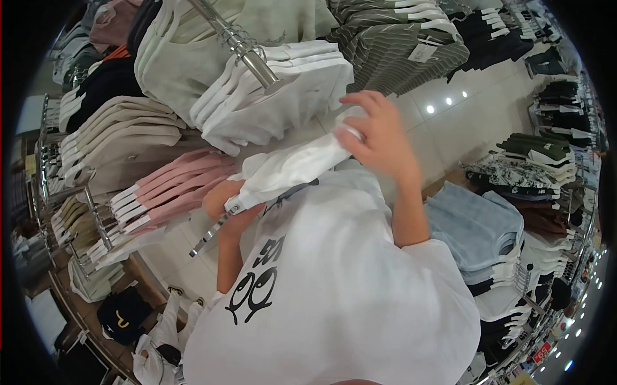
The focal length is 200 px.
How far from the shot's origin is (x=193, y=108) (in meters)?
0.43

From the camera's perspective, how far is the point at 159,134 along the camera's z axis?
47.2 centimetres

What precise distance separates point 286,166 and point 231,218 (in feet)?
0.40

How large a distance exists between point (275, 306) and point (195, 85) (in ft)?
2.18

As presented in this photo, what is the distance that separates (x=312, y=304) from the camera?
0.603 feet

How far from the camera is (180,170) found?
1.722 ft

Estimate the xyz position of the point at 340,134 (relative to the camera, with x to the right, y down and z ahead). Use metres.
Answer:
(0.038, -0.094, 0.270)

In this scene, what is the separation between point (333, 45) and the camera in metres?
0.41

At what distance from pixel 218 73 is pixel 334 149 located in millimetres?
435

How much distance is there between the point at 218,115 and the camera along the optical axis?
16.60 inches

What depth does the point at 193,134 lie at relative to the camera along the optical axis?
2.428 ft

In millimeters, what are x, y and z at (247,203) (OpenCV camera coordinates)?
(-90, 4, 260)

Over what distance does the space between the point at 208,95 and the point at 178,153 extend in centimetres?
39.4

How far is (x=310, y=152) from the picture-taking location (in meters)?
0.28

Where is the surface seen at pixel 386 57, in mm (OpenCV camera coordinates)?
(259, -506, 529)

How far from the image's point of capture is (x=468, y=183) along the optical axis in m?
1.11
